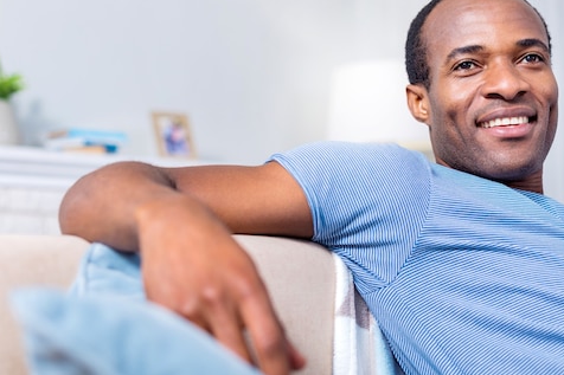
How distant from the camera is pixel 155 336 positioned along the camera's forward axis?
20.5 inches

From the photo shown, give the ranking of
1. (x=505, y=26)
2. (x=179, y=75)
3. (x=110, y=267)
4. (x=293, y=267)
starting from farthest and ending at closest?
(x=179, y=75) > (x=505, y=26) > (x=293, y=267) > (x=110, y=267)

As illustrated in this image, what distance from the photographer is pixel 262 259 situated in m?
0.99

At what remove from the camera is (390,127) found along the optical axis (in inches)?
131

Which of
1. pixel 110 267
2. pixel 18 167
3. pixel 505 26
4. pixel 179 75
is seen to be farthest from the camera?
pixel 179 75

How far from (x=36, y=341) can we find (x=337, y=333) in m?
0.58

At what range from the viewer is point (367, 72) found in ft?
11.2

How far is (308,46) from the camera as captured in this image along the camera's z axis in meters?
3.89

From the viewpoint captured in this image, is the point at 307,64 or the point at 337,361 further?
the point at 307,64

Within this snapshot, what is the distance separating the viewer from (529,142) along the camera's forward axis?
1421mm

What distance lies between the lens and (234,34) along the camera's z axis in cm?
365

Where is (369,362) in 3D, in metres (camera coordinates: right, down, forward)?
(0.11, 0.22, 1.11)

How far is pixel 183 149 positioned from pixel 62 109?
469mm

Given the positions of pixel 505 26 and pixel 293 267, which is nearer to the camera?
pixel 293 267

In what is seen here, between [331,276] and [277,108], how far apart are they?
2686 millimetres

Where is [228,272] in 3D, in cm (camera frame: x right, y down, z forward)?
(-4, 6, 62)

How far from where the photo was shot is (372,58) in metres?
3.97

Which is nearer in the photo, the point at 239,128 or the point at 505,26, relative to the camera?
the point at 505,26

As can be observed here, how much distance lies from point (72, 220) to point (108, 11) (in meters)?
2.55

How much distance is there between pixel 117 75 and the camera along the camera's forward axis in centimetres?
333

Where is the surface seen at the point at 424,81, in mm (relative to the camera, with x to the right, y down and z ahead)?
(256, -192, 1561)

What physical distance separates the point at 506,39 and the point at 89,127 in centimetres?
210

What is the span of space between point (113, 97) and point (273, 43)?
0.80 metres
